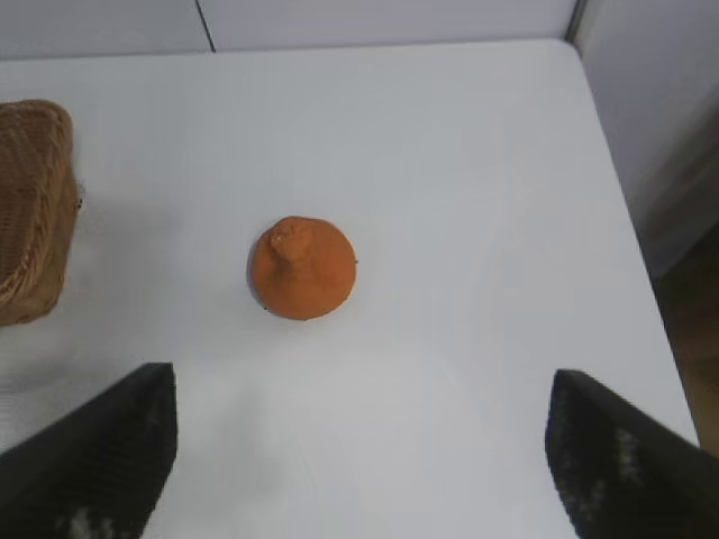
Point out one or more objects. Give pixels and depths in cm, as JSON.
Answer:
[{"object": "orange", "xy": [302, 271], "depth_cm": 40.3}]

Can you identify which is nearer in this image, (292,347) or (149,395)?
(149,395)

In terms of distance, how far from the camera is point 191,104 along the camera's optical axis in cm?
50.6

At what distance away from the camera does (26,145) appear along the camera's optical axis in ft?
1.564

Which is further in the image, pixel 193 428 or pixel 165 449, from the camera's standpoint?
pixel 193 428

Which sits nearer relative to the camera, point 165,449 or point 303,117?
point 165,449

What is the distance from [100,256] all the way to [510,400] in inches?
12.77

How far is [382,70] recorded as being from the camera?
0.514 m

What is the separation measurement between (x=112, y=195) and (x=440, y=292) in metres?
0.274

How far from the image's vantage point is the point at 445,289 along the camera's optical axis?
0.426 meters

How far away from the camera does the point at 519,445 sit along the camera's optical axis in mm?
389

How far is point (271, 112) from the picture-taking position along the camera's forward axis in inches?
19.71

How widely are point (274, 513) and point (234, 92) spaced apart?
34.3 centimetres

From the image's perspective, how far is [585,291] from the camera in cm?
42.0

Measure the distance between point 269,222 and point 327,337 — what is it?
0.106m

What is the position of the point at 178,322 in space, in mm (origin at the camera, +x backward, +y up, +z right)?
(-427, -49, -137)

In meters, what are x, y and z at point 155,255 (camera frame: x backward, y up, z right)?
(-0.446, 0.001, -0.160)

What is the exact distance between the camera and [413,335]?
0.416 meters
